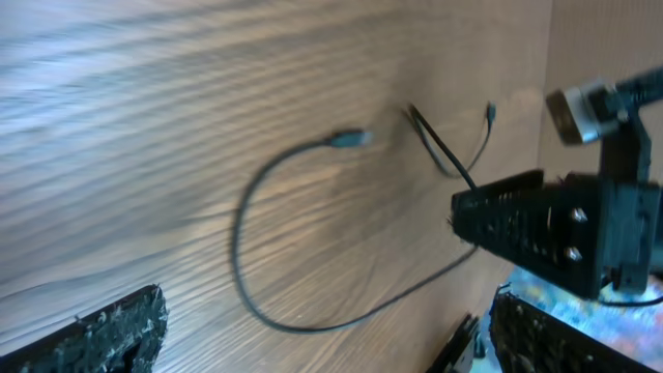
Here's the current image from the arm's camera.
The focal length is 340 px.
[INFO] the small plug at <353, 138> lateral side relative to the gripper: right
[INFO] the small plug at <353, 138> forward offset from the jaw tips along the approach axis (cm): 20.6
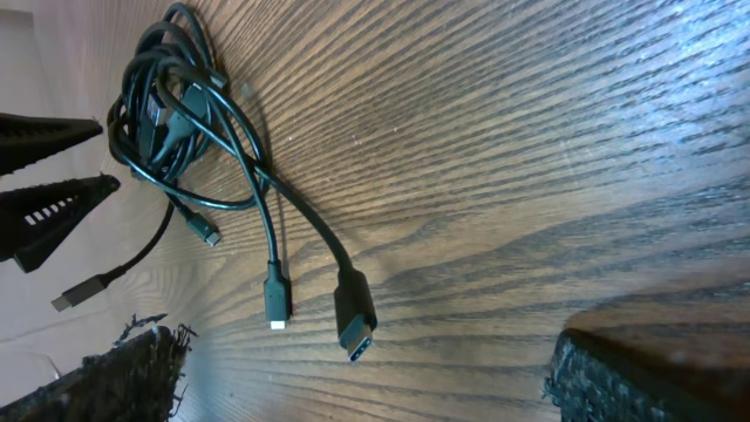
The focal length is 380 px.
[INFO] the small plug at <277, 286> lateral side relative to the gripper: left
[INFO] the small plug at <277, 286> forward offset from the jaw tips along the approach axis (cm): 8.8
